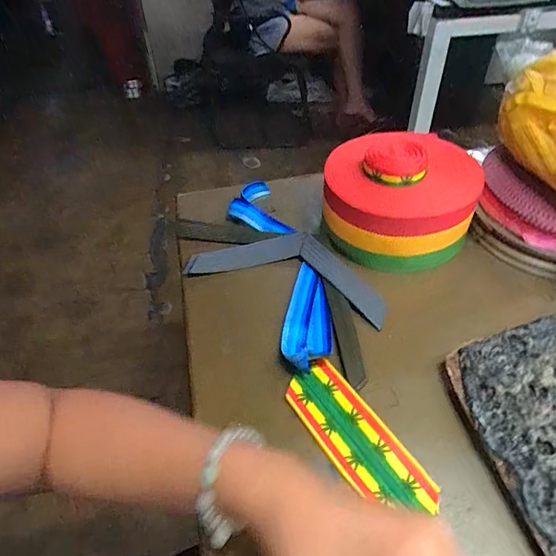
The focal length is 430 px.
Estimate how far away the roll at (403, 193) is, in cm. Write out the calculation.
Opposite edges: (323, 189), (483, 189)
Real size ≈ 18.3 cm
Size in the image = 483 − 323 = 160 px
Distance from the camera = focal length × real size ÷ size in the image = 430 × 18.3 ÷ 160 = 49.2 cm
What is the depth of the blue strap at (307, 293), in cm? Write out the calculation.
Opposite edges: (249, 182), (317, 358)
Real size ≈ 21.5 cm
Size in the image = √((317 − 249)² + (358 − 182)²) = 189 px
Distance from the camera = focal length × real size ÷ size in the image = 430 × 21.5 ÷ 189 = 48.9 cm
